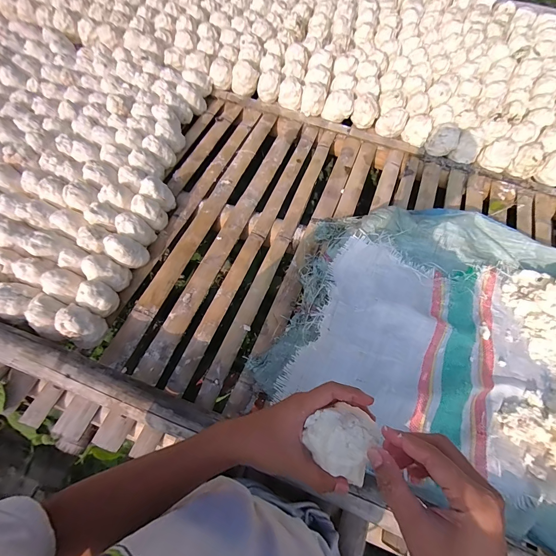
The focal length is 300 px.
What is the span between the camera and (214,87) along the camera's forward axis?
3.266ft

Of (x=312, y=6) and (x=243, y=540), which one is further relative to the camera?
(x=312, y=6)

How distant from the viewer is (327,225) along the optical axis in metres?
0.778

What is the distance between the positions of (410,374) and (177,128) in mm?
864

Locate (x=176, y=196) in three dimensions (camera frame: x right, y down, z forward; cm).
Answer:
(-26.9, -21.8, 81.1)

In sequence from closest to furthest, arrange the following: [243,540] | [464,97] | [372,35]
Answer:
1. [243,540]
2. [464,97]
3. [372,35]

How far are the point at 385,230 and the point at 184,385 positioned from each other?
0.552 meters

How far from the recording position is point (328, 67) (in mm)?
986

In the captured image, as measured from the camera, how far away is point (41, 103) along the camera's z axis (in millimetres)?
818

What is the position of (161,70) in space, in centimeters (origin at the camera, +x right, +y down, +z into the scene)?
(-35.6, -63.2, 93.0)

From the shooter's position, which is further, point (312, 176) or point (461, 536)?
point (312, 176)

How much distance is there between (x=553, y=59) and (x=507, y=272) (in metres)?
0.880

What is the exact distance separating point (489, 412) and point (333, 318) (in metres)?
0.354

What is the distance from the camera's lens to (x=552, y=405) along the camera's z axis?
0.611 meters

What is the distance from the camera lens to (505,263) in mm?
767

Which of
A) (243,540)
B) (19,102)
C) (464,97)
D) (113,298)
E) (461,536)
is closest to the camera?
(461,536)

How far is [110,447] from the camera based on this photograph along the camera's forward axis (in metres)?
0.528

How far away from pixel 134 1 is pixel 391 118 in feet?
3.268

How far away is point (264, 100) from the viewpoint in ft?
3.285

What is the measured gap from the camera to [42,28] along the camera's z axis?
977 millimetres

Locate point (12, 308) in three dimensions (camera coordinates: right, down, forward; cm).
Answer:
(-48.4, 5.5, 55.5)

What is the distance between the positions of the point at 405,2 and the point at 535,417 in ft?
4.808

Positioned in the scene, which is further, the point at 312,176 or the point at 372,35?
the point at 372,35
